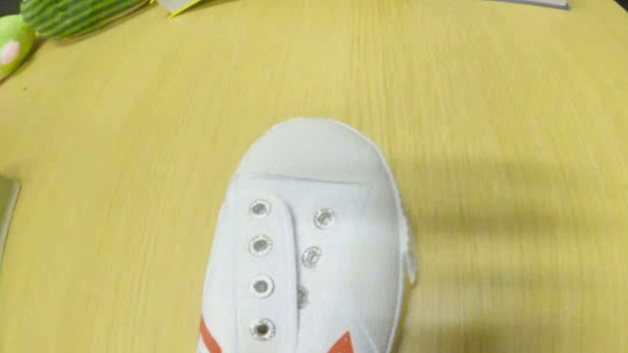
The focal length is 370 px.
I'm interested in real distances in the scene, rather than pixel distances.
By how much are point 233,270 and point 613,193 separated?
0.208m

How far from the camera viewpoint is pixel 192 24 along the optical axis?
36.4 cm

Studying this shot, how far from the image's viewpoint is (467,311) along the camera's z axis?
5.62 inches

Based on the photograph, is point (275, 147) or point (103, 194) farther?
point (103, 194)

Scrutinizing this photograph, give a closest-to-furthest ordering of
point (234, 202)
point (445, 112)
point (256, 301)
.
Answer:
point (256, 301) < point (234, 202) < point (445, 112)

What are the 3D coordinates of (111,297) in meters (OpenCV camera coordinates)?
(-0.123, 0.077, 0.185)

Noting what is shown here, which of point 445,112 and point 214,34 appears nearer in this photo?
point 445,112

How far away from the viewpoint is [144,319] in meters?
0.172

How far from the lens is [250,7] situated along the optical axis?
35.0 cm

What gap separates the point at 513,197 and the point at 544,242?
0.032 meters

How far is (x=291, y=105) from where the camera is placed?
23.7cm

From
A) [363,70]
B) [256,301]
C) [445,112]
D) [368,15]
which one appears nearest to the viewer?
[256,301]

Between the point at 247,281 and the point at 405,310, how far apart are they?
72mm

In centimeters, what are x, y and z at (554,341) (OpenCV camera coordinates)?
(11.1, 8.0, 12.5)

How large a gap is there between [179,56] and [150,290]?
25.2 cm

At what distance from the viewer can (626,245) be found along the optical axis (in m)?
0.140

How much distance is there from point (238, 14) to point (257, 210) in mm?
290

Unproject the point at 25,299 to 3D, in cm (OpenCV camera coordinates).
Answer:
(-22.8, 9.5, 20.4)

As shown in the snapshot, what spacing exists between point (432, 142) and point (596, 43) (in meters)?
0.219

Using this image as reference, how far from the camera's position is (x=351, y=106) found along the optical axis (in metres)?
0.225

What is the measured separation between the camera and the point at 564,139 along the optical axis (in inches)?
7.18

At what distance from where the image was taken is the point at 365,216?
152mm

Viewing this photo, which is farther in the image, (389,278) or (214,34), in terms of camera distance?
(214,34)
